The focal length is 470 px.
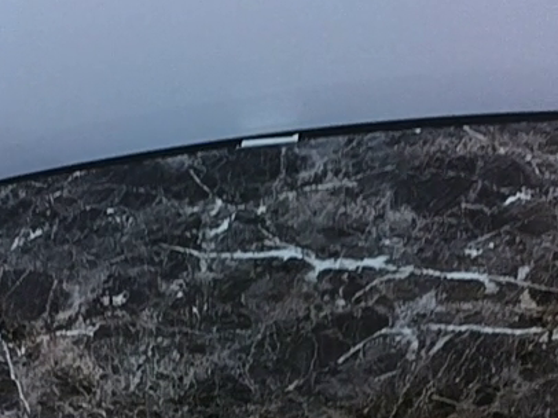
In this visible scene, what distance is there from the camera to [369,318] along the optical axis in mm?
323

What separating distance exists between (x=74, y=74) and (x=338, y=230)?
0.315m

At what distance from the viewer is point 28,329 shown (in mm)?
382

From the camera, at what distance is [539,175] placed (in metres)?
0.367

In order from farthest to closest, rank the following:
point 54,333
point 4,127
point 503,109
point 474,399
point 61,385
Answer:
point 4,127 > point 503,109 > point 54,333 > point 61,385 > point 474,399

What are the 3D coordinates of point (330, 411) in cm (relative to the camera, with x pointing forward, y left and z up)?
(28.5, -3.4, -13.1)

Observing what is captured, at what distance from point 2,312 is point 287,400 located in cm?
30.2

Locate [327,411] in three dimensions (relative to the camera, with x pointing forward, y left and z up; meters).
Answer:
(0.286, -0.032, -0.131)

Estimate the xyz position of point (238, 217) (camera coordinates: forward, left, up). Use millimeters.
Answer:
(410, 35, -8)

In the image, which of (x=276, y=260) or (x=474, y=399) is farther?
(x=276, y=260)

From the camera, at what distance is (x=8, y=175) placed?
0.576 m

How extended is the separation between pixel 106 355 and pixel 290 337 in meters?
0.151

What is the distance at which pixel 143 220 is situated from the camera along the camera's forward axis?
434 mm

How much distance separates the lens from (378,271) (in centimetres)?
34.5

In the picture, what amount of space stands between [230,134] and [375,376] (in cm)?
30.8

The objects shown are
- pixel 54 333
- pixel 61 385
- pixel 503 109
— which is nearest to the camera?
pixel 61 385

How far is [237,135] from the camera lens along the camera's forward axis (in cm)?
50.5

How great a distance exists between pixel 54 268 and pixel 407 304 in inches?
12.90

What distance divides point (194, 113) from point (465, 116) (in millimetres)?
283

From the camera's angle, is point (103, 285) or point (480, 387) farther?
point (103, 285)

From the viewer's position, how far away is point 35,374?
13.74 inches

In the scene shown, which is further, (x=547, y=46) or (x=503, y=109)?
(x=503, y=109)

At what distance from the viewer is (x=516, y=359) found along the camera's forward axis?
0.276 m
